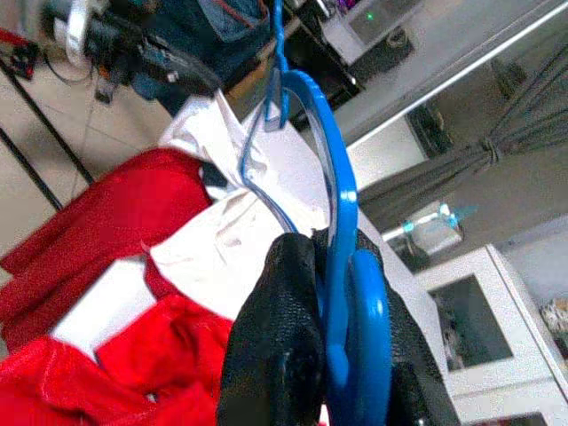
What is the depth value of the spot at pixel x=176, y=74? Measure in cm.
That's 33.7 cm.
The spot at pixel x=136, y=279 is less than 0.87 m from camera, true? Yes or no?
Yes.
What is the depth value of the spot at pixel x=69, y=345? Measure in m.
Looks like 0.289 m.
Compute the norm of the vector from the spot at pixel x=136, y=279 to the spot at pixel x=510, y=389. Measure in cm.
Close to 100.6 cm.
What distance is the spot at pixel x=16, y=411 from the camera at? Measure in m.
It's about 0.242 m away.
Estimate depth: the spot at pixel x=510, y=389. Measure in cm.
It's roughly 91.8 cm from the lens.
